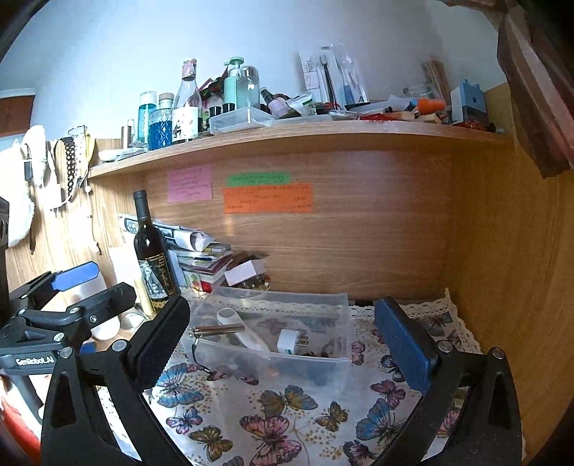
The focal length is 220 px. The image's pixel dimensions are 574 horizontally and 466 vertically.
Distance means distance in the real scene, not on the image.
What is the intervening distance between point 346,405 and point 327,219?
35.4cm

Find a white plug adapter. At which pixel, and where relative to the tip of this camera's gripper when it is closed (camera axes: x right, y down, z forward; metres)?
[290, 340], offset (0.012, 0.126, 0.195)

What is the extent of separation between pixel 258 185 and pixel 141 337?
0.43 meters

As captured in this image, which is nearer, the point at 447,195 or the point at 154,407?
the point at 154,407

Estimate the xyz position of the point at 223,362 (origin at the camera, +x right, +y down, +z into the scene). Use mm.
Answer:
(-87, 184, 281)

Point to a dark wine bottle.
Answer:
(150, 251)

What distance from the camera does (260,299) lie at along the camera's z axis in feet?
1.43

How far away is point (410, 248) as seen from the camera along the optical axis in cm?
42.9

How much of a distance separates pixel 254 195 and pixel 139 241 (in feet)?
0.87

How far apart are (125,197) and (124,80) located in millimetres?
462

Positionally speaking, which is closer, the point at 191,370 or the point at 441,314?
the point at 191,370

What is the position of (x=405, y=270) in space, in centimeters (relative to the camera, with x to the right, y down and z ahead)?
(28.0, 7.4, 44.5)

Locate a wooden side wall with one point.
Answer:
(502, 251)

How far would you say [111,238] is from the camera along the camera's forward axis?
0.43 metres

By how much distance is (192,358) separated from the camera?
300 millimetres

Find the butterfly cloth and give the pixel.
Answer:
[287, 412]

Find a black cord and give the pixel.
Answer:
[193, 348]

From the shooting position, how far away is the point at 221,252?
479 millimetres

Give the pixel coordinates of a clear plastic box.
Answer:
(337,358)

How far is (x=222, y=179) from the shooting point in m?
0.49

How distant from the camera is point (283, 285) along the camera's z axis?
1.735 feet

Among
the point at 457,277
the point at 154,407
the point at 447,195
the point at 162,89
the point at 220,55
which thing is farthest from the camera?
the point at 162,89

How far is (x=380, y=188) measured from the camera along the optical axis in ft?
1.35
